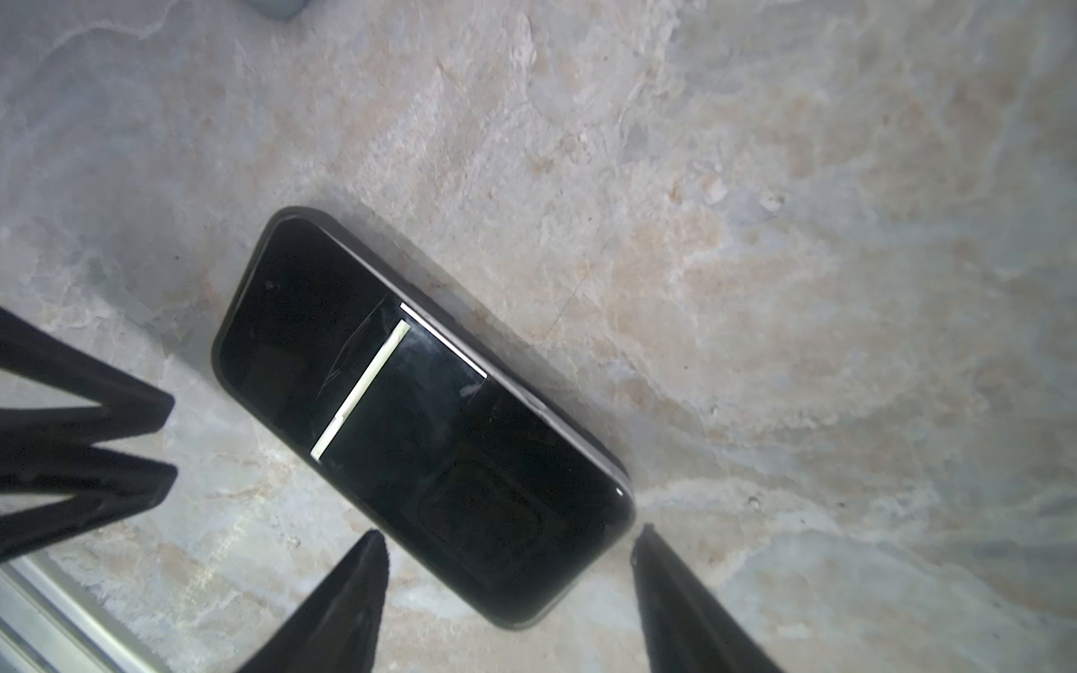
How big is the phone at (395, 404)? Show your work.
Real size ≈ 15.0 cm
Opposite edges: (244, 274), (585, 567)
Size in pixels = √((585 − 244)² + (567 − 274)²) = 450 px
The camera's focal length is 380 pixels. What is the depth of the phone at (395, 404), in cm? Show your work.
Distance = focal length × real size / size in pixels = 380 × 15.0 / 450 = 12.7 cm
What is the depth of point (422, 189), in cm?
13.0
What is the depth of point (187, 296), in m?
0.148
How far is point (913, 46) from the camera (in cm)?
10.6
